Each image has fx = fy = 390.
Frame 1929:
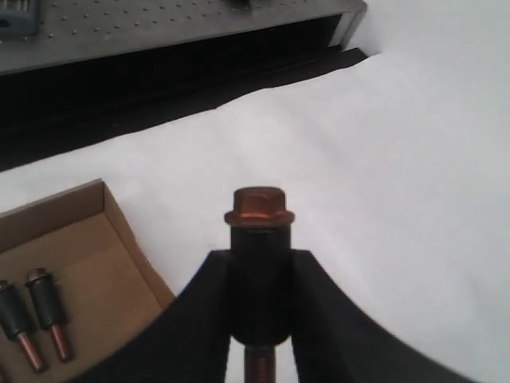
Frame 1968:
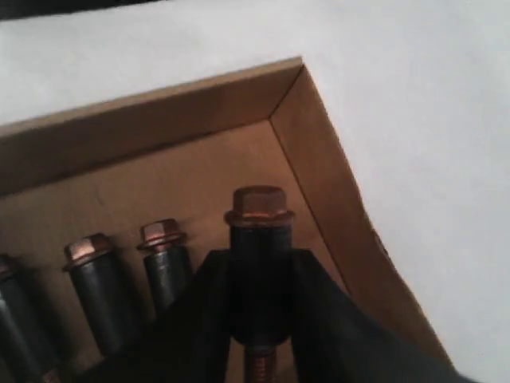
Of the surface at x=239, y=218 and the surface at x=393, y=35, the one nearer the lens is the surface at x=239, y=218.
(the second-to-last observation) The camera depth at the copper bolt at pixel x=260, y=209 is 10.3cm.
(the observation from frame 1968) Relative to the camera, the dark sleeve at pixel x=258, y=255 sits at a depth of 10.4cm.
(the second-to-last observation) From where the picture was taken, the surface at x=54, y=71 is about 39.5cm away.
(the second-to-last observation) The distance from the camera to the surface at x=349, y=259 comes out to 42.8cm.
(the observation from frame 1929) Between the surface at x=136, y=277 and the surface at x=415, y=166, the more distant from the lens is the surface at x=415, y=166.
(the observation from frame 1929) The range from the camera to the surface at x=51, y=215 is 33.2cm.
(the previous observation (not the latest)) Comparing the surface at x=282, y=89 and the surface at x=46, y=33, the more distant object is the surface at x=282, y=89.
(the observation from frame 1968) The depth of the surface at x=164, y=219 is 17.1cm.
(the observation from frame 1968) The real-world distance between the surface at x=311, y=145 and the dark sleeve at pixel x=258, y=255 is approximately 8.1cm.
